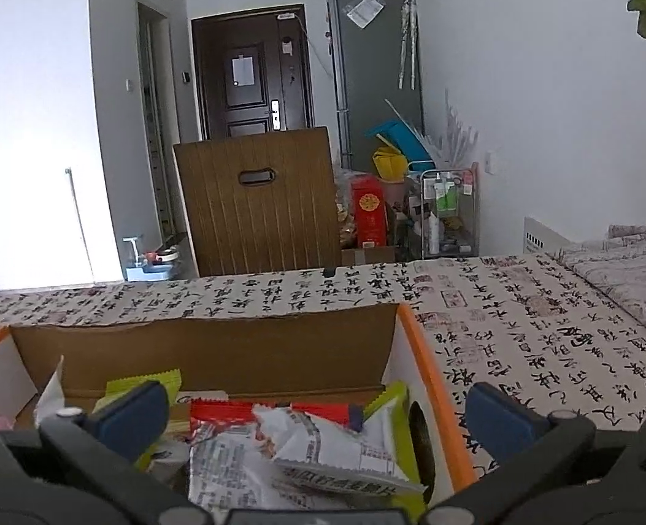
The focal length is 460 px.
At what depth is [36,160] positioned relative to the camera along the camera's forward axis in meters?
2.413

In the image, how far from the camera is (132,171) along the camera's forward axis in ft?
9.638

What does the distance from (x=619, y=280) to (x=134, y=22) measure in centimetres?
350.7

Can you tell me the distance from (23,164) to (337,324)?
2928 millimetres

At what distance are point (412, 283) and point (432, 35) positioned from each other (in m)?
2.264

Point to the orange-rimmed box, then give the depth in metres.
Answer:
[431,375], 0.216 metres

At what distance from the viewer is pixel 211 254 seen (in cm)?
109.2

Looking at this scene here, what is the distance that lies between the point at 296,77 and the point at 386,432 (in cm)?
459.6

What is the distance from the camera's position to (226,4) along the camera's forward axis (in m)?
4.049

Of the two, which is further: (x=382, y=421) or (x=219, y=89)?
(x=219, y=89)

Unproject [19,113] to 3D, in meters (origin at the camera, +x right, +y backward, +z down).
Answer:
(-1.905, -2.310, -0.959)

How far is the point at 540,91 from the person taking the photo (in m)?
1.183

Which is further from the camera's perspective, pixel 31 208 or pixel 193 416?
pixel 31 208

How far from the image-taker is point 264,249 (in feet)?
3.687

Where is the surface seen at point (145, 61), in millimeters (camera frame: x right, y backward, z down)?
(-1425, -3247, -1637)

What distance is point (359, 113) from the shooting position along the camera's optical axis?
284.6 cm

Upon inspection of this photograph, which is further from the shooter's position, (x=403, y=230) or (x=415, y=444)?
(x=403, y=230)

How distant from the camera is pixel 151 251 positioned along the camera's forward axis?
10.458 feet
